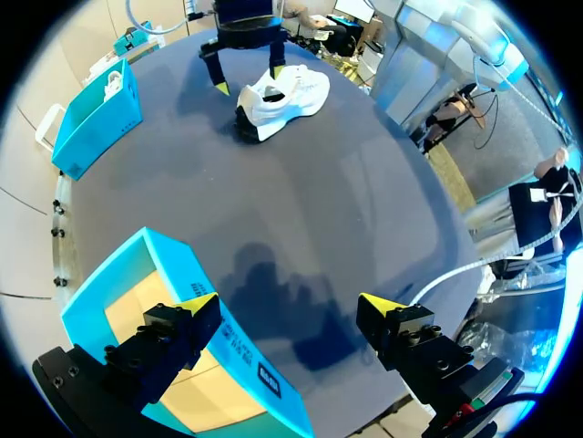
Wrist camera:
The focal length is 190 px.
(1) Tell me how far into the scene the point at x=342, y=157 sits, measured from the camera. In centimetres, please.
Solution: The camera is 40.3 centimetres from the point at x=342, y=157.
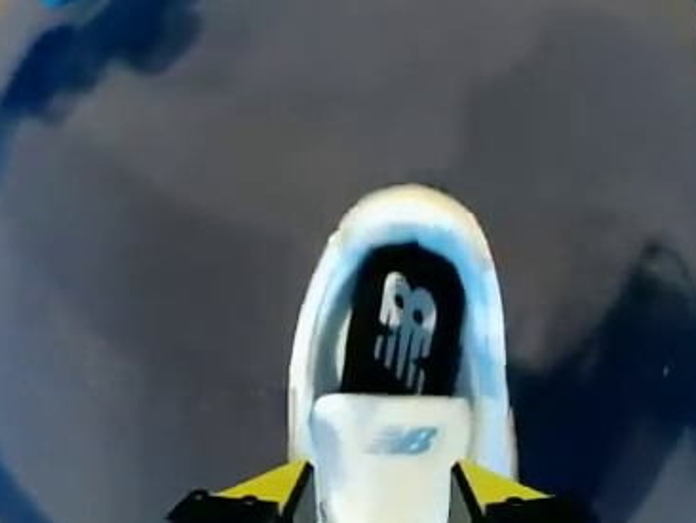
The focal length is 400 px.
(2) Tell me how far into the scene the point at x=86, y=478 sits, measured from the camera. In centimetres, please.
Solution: The camera is 24.9 centimetres from the point at x=86, y=478.
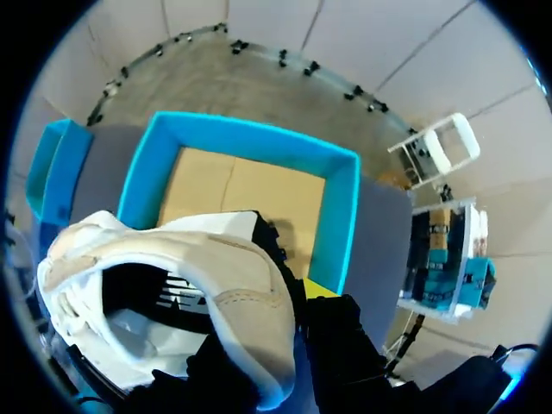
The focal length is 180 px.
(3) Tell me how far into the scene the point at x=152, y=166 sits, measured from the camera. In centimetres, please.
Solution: The camera is 26.2 centimetres from the point at x=152, y=166.
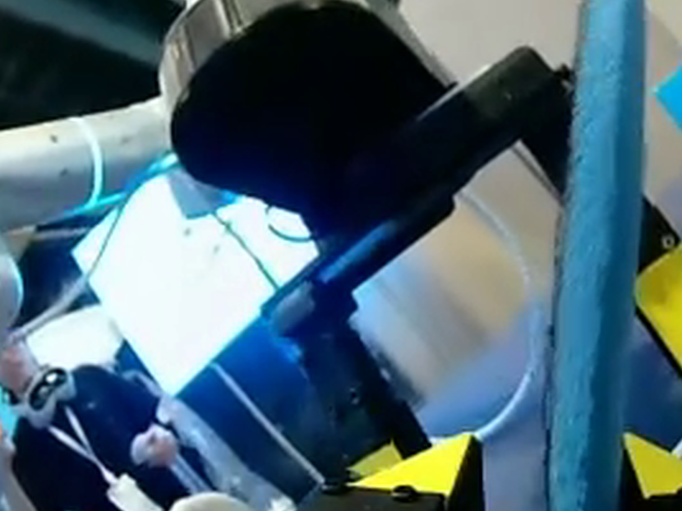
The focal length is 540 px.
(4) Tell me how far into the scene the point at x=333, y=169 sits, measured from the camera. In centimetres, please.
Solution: The camera is 17.2 centimetres from the point at x=333, y=169.
